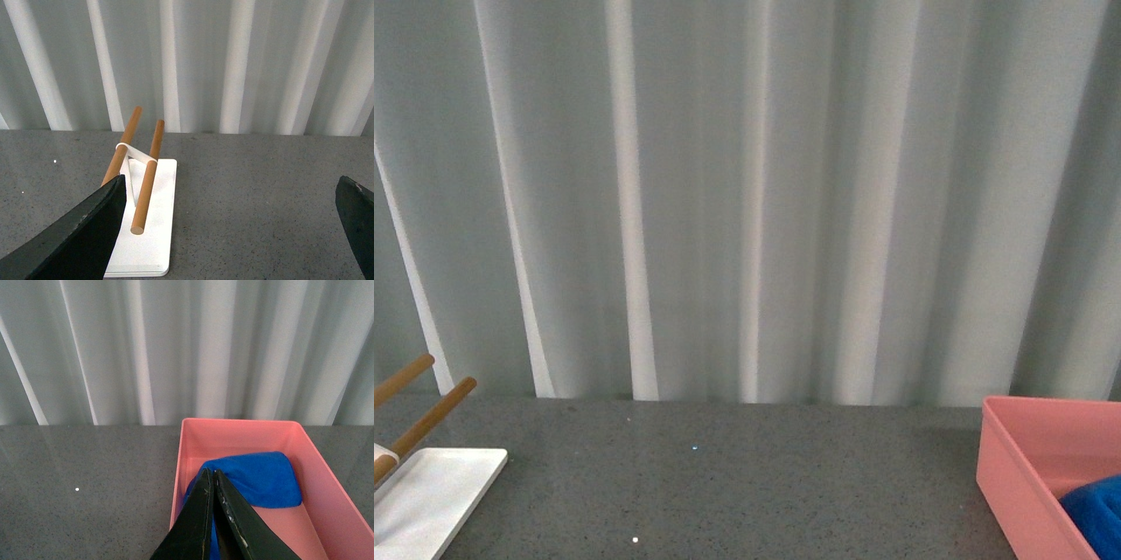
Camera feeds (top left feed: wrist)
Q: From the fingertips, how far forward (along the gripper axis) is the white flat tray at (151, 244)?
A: Estimated 174 millimeters.
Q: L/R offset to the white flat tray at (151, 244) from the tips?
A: From here, 90 millimeters left.
